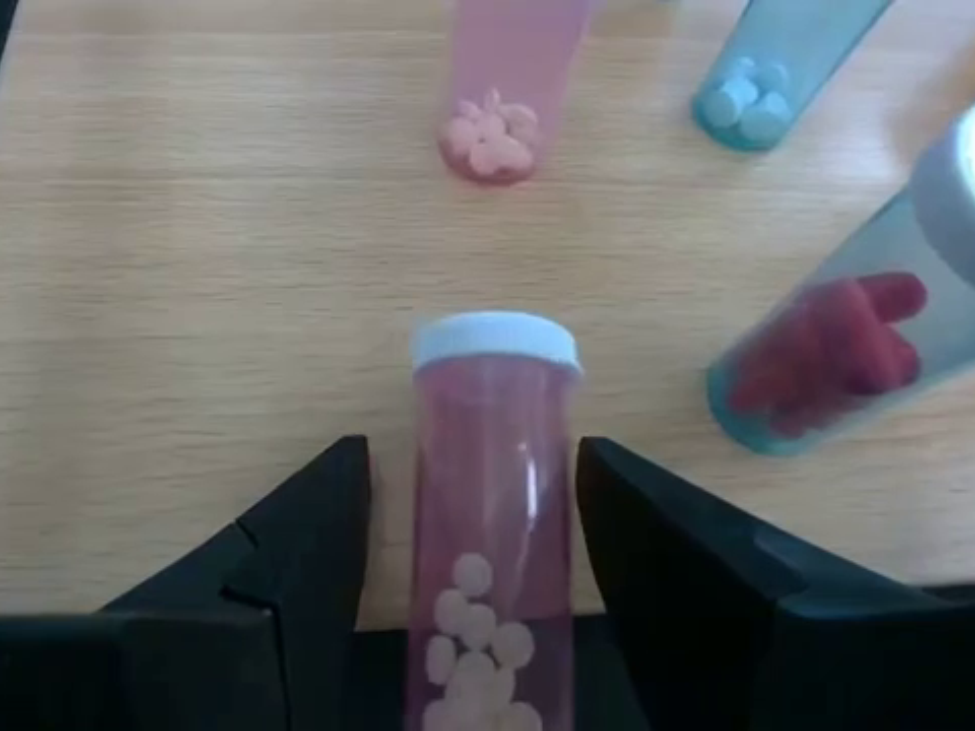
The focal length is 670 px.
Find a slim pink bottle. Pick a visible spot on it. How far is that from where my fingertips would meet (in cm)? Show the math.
Where the fingertips would meet: at (490, 473), depth: about 10.9 cm
Slim pink bottle: at (488, 518), depth: about 9.2 cm
Ahead = object depth - fingertip depth = 9.2 - 10.9 = -1.7 cm
Right of the fingertips: about -0.2 cm
Down from the fingertips: about 0.3 cm
Straight-line distance = sqrt(ahead^2 + right^2 + down^2) = sqrt((-1.7)^2 + (-0.2)^2 + 0.3^2) = 1.7 cm
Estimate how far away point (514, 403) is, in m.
0.096
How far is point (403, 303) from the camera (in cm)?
12.3
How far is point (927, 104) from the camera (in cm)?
15.7
